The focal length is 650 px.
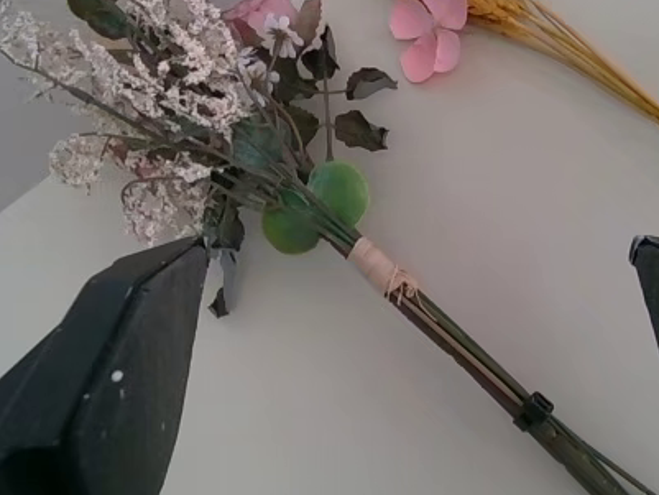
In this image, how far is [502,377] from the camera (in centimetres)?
23.6

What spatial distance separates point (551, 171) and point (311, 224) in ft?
0.335

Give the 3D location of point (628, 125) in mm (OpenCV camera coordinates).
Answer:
(124, -50, 260)

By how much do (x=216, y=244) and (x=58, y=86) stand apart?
0.106m

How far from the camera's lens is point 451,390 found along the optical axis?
0.246 m

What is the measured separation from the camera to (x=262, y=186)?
261 millimetres

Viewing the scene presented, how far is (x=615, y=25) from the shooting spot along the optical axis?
278 mm

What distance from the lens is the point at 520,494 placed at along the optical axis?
22.7 centimetres

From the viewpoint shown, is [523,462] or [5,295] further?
[5,295]

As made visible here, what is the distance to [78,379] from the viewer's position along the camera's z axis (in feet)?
0.215

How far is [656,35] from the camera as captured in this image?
27.0cm

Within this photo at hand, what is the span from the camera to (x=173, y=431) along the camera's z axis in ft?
0.291

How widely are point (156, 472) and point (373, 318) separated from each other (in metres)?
0.190

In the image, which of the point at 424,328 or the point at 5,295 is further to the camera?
the point at 5,295

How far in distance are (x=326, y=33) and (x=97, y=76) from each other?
0.354 feet

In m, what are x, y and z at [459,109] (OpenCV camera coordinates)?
(0.059, -0.063, 0.289)

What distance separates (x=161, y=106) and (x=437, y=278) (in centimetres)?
13.2

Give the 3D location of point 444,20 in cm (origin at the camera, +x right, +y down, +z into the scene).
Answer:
(5.3, -10.5, 29.2)

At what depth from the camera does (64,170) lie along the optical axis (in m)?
0.342

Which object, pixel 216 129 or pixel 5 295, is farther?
pixel 5 295

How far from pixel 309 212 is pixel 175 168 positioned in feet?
0.209
